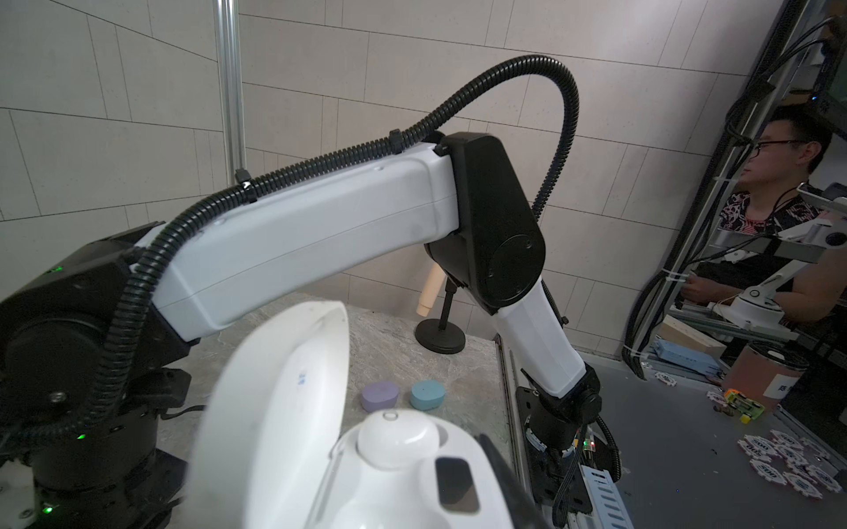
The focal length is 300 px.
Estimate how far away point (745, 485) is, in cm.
44.6
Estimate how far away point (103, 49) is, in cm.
46.6
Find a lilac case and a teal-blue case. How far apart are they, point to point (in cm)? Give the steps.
Lilac case: at (380, 396), depth ≈ 46.4 cm
Teal-blue case: at (427, 393), depth ≈ 48.5 cm
Difference in the image plane ≈ 7.5 cm
Depth difference = 48.5 - 46.4 = 2.1 cm
Total distance = sqrt(difference in the image plane^2 + depth difference^2) = sqrt(7.5^2 + 2.1^2) = 7.8 cm
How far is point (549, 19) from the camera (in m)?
0.542
